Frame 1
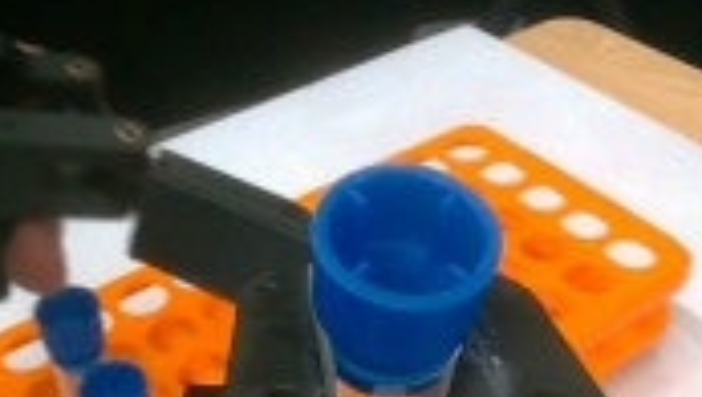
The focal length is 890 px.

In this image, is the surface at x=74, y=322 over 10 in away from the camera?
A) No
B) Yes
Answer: A
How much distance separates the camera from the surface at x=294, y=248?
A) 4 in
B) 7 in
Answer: B
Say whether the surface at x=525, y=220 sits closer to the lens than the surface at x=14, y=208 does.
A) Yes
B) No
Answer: B
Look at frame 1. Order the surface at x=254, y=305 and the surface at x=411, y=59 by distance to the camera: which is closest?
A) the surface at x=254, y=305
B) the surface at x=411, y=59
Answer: A
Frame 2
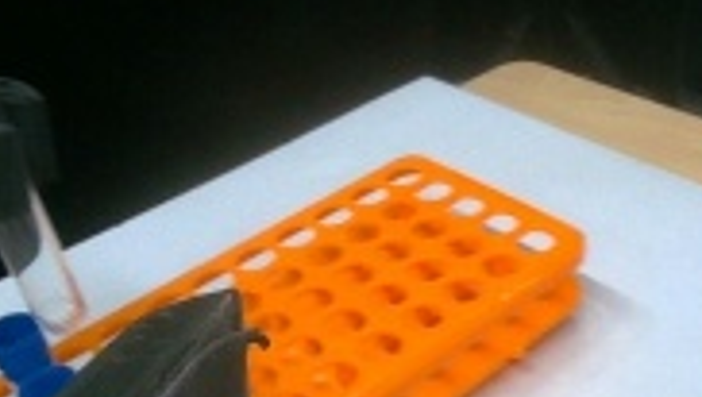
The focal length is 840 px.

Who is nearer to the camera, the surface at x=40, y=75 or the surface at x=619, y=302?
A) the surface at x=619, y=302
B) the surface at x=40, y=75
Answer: A
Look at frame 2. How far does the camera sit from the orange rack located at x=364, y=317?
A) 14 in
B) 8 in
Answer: A
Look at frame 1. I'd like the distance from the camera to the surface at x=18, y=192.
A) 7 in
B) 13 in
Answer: A
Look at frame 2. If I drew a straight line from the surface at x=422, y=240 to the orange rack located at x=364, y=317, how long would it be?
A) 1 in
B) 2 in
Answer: B
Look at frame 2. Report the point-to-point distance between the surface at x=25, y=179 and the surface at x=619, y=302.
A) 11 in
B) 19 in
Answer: A
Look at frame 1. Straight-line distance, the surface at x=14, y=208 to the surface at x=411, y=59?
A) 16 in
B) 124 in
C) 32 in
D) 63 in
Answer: A
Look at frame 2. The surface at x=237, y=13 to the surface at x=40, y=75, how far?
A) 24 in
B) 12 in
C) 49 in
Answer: B
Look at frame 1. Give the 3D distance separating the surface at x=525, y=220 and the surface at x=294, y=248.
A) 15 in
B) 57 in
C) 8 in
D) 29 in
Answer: C
